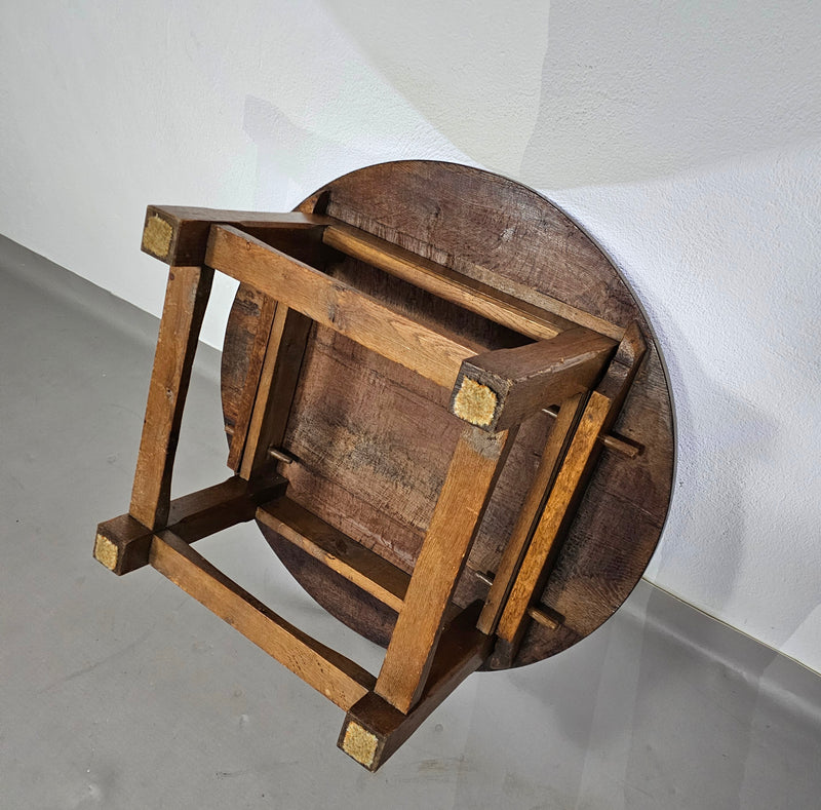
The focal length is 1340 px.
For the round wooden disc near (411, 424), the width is 0.7 meters.
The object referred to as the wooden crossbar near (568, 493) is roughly 0.5 meters long.
